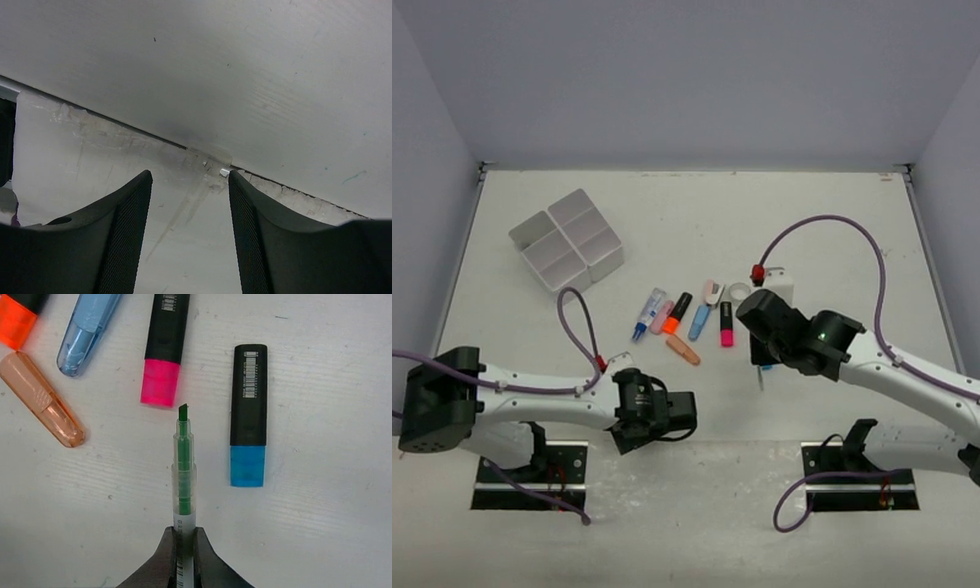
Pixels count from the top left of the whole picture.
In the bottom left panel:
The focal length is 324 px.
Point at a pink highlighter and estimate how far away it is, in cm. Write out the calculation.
Pixel: (165, 345)
Edge pixels: (147, 343), (182, 348)
Span in the image = √((182 − 147)² + (348 − 343)²) = 35 px
Real span ≈ 2.6 cm
Distance from the camera = focal length × real span ÷ span in the image = 324 × 2.6 ÷ 35 = 24.1 cm
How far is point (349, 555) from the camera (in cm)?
26.9
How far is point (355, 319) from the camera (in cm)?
23.1
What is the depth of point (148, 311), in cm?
24.2
